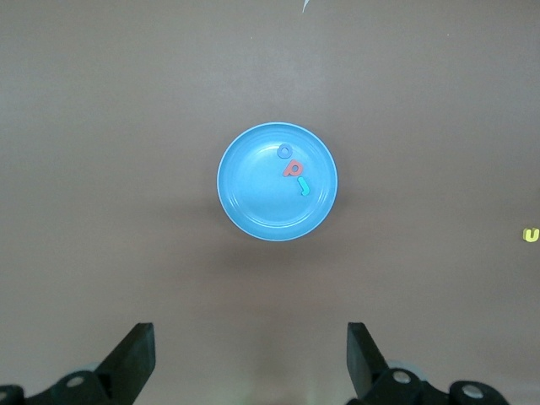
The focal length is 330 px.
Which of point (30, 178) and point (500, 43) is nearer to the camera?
point (500, 43)

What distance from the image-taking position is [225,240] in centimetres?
58.4

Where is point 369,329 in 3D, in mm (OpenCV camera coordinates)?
(187, 237, 625)

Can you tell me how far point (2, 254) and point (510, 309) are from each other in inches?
37.38

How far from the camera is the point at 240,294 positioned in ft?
1.99

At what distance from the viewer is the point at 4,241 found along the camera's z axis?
0.58 metres

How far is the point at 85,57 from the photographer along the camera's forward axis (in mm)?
516

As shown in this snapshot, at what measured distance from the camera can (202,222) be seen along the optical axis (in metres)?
0.58

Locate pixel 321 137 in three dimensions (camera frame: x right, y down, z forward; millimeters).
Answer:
(82, -114, 546)

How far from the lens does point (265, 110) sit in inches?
21.11

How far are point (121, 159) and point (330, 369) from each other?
0.55 metres

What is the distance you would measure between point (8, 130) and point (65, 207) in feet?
0.50

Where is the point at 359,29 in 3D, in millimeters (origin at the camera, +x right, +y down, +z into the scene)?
(137, -277, 510)

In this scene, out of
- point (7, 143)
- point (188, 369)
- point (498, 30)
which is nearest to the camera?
point (498, 30)

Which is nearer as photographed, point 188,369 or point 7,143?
point 7,143

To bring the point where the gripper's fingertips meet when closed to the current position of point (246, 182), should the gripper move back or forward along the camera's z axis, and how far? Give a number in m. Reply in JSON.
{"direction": "forward", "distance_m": 0.389}

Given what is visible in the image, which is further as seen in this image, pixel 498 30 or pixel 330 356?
pixel 330 356

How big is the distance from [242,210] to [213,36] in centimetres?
28.1

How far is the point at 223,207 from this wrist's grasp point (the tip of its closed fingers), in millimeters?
418

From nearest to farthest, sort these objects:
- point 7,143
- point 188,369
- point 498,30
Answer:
1. point 498,30
2. point 7,143
3. point 188,369

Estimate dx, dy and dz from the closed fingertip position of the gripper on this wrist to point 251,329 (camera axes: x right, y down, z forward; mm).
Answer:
(-29, 173, 459)

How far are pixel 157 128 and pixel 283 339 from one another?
1.474ft

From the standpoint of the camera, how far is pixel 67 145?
546 millimetres

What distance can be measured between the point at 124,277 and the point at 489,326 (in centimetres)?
70.0

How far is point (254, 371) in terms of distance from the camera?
644 mm

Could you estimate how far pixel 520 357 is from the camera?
641 mm

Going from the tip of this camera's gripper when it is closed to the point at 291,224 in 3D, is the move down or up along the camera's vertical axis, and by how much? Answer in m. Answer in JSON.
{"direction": "up", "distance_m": 0.032}
